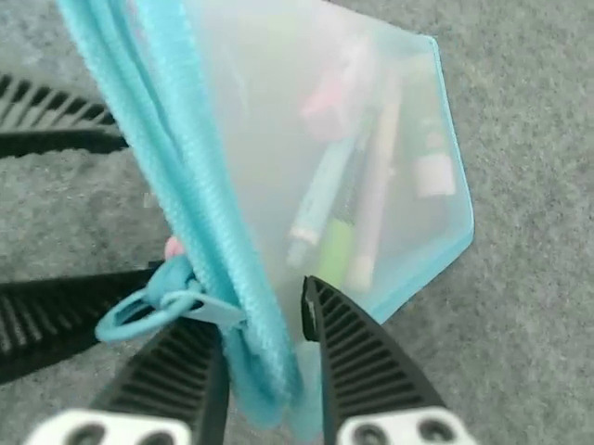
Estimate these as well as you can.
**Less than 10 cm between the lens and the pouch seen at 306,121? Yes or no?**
No

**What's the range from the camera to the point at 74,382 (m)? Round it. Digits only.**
0.21

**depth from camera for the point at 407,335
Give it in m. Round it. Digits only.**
0.24

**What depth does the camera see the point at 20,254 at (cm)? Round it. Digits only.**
22

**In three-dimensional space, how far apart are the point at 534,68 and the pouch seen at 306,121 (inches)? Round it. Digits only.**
8

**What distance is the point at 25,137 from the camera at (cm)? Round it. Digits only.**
11

